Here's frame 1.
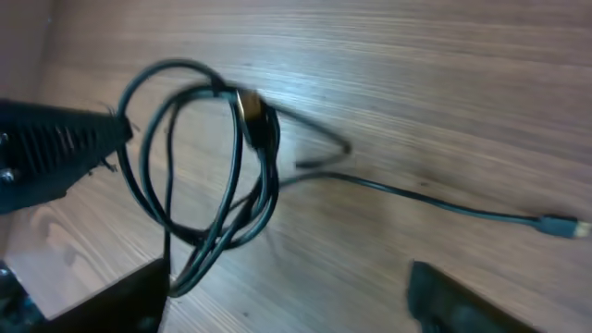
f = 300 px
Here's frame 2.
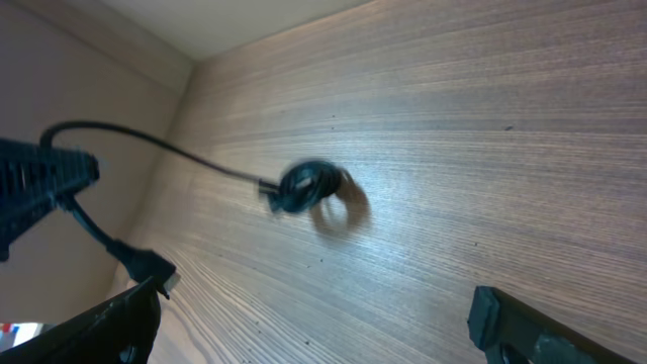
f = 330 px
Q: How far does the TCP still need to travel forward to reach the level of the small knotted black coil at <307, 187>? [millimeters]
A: ~300 mm
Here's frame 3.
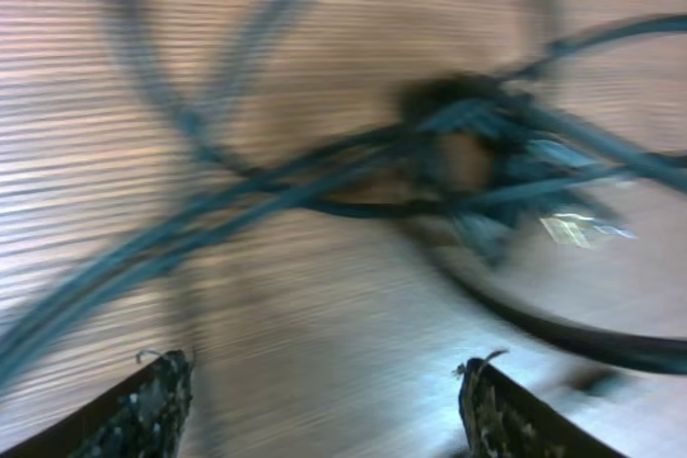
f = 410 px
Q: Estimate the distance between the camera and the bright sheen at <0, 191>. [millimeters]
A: ~110 mm
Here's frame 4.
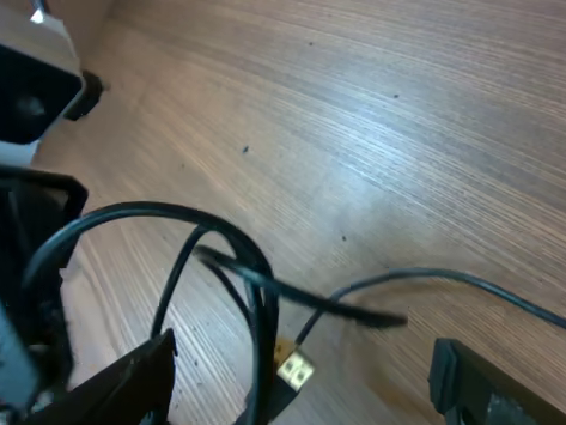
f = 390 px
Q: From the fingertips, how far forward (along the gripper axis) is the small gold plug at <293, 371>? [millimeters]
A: ~63 mm
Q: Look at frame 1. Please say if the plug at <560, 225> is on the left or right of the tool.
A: Right
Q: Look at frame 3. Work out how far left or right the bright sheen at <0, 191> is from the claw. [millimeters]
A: 89 mm to the left
